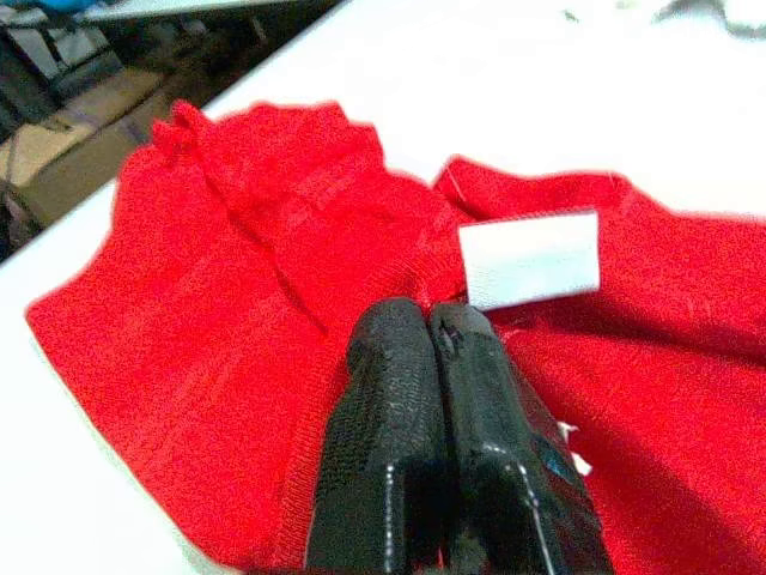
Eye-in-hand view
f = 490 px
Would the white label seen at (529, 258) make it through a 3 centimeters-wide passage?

Yes.

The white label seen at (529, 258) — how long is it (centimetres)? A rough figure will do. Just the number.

3

